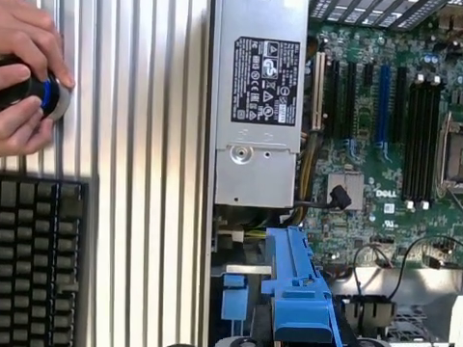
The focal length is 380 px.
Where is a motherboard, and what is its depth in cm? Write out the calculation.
Location: (426, 157)
Edges: (415, 239), (428, 25)
Size in the image = sqrt((428 - 415)^2 + (239 - 25)^2) = 214 px
True size ≈ 26.0 cm
Depth = focal length * true size / size in the image = 380 * 26.0 / 214 = 46.2 cm
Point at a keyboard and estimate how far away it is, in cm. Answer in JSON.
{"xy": [21, 226], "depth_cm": 41.0}
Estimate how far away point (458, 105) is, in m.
0.47
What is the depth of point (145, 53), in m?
0.44
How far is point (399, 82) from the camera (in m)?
0.45
